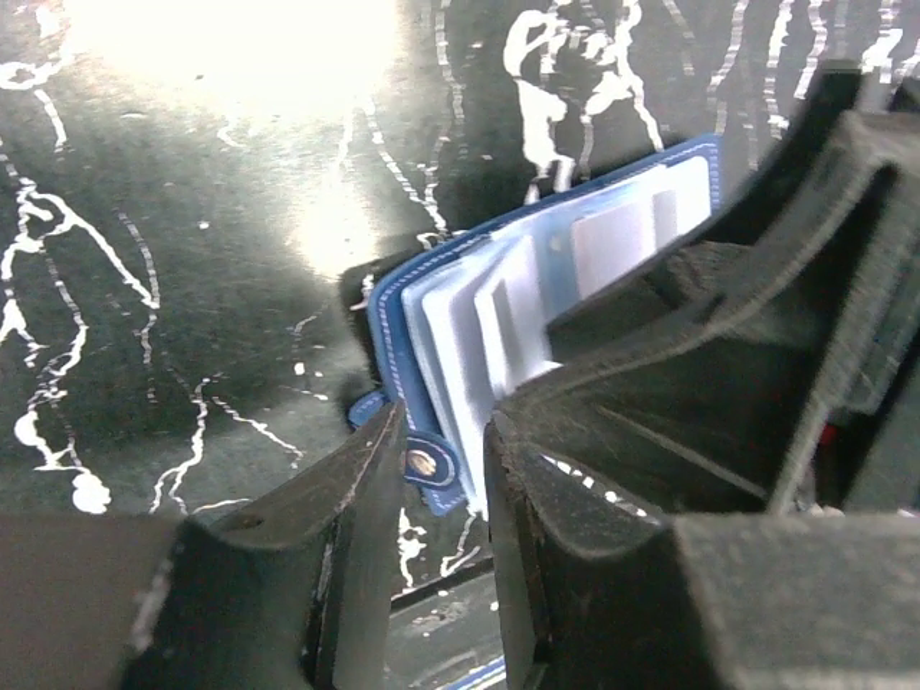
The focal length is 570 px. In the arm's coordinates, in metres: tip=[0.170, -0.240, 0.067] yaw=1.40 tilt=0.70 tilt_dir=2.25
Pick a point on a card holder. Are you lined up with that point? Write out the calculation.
Card holder: pixel (413, 377)
Spot straight below the gripper: (380, 364)
Error right in the picture ≈ 0.010 m
Error up in the picture ≈ -0.005 m
Picture right, in the arm's axes = (cos(yaw), sin(yaw)) = (cos(1.40), sin(1.40)) = (0.170, 0.985)
Picture up, in the arm's axes = (-sin(yaw), cos(yaw)) = (-0.985, 0.170)
Move = error right × picture right + error up × picture up = 0.010 × (0.170, 0.985) + (-0.005) × (-0.985, 0.170) = (0.007, 0.009) m
Target = tip + move = (0.170, -0.240) + (0.007, 0.009) = (0.177, -0.231) m
Distance to move = √(0.007² + 0.009²) = 0.011 m
Lined up (within 0.02 m)? 0.011 < 0.02, so yes
